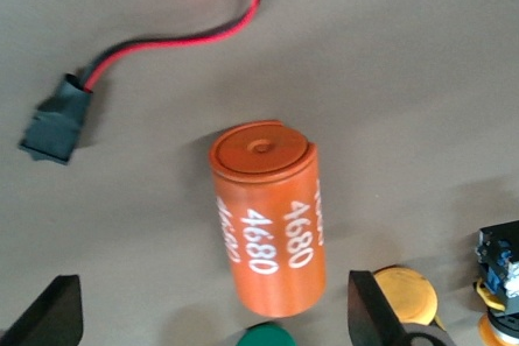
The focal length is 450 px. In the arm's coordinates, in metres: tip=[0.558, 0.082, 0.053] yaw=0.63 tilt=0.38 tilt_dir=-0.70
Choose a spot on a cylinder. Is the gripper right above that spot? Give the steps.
Cylinder: at (268, 218)
Spot straight below the gripper: (211, 184)
Error right in the picture ≈ 0.021 m
Error up in the picture ≈ 0.010 m, ignoring height (the point only appears below the landing spot because of the viewpoint)
Picture right, in the arm's axes = (cos(yaw), sin(yaw)) = (cos(0.63), sin(0.63)) = (0.808, 0.589)
Picture up, in the arm's axes = (-sin(yaw), cos(yaw)) = (-0.589, 0.808)
Move = error right × picture right + error up × picture up = 0.021 × (0.808, 0.589) + 0.010 × (-0.589, 0.808) = (0.011, 0.020) m
Target = tip + move = (0.558, 0.082) + (0.011, 0.020) = (0.569, 0.102) m
Distance to move = √(0.011² + 0.020²) = 0.023 m
Lined up (within 0.02 m)? 0.023 ≥ 0.02, so no
